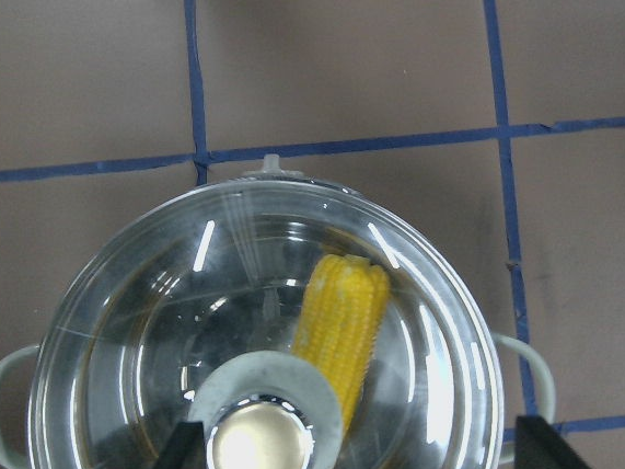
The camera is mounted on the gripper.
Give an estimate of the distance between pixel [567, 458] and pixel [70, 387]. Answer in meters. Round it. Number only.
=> 0.24
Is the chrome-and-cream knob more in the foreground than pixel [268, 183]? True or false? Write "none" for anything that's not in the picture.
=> true
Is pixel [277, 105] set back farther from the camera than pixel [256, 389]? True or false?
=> true
